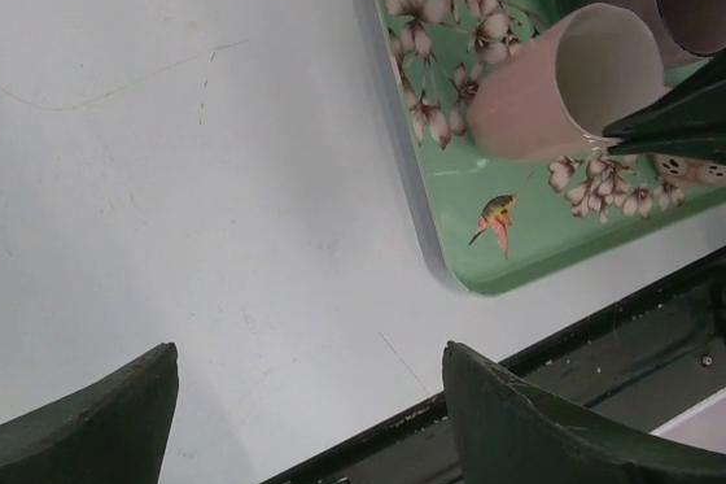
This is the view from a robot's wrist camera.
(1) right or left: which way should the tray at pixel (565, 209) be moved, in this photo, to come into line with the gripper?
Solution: left
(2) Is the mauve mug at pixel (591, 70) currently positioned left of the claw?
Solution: Nope.
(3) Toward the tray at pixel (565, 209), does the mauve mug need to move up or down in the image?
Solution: down
